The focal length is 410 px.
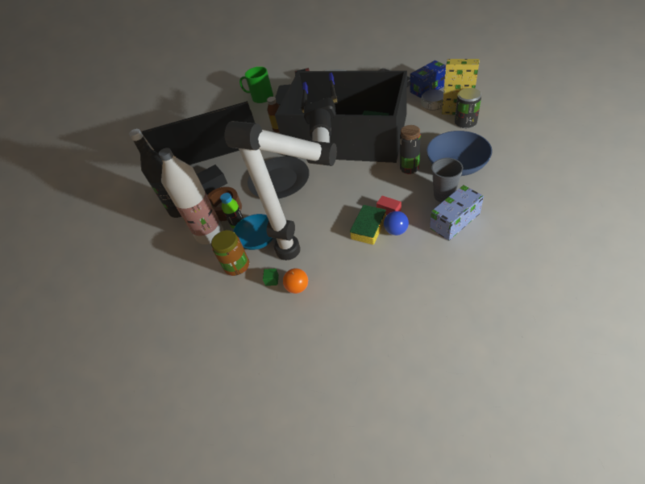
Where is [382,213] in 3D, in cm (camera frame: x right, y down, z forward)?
(16.8, -8.0, 115.8)

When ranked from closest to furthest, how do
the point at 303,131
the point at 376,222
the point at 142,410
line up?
the point at 142,410 → the point at 376,222 → the point at 303,131

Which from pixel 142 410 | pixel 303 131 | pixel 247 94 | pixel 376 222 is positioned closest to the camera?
pixel 142 410

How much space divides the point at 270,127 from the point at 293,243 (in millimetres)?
621

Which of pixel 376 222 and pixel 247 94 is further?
pixel 247 94

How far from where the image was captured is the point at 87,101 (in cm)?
190.2

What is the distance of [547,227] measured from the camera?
109.2 cm

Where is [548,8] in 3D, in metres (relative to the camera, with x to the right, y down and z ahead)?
(0.998, -1.030, 1.826)

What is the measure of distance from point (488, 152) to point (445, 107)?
28.7 centimetres

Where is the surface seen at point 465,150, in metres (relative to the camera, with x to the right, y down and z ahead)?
(0.452, -0.289, 1.307)

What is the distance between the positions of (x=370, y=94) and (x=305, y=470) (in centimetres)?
117.3

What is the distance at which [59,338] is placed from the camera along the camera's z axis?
1093mm

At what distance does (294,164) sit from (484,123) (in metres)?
0.657

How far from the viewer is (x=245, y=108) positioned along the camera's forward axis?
51.96 inches

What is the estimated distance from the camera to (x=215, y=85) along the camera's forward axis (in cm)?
182.0

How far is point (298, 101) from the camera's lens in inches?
57.91

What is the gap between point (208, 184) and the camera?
53.07 inches

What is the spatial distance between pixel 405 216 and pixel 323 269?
10.28 inches

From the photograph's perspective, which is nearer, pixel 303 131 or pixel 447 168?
pixel 447 168

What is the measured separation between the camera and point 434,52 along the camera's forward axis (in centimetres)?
173.3

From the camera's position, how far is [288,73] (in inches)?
70.67

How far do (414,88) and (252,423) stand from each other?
1.262 meters

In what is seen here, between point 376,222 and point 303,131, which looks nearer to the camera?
point 376,222
